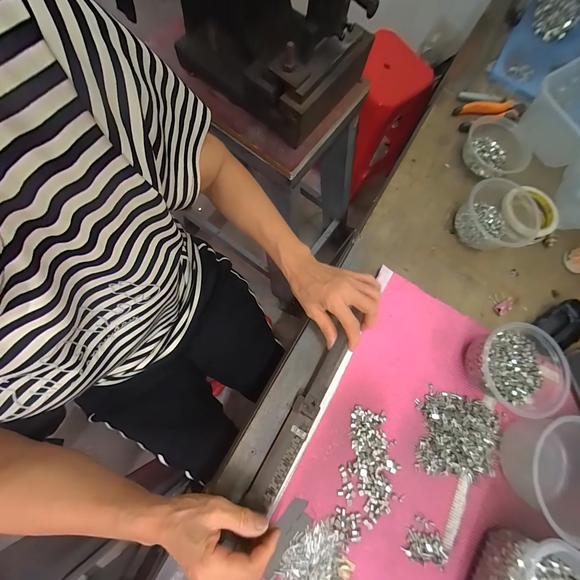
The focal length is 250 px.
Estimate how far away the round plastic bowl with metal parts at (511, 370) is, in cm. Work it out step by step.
Edge pixels: (465, 369), (570, 369)
Actual span ≈ 14.5 cm
Span in the image = 570 − 465 = 105 px
Depth = focal length × actual span ÷ span in the image = 250 × 14.5 ÷ 105 = 34.5 cm
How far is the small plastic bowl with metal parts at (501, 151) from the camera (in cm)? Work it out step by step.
Edge pixels: (461, 153), (531, 153)
Actual span ≈ 12.8 cm
Span in the image = 531 − 461 = 70 px
Depth = focal length × actual span ÷ span in the image = 250 × 12.8 ÷ 70 = 45.7 cm
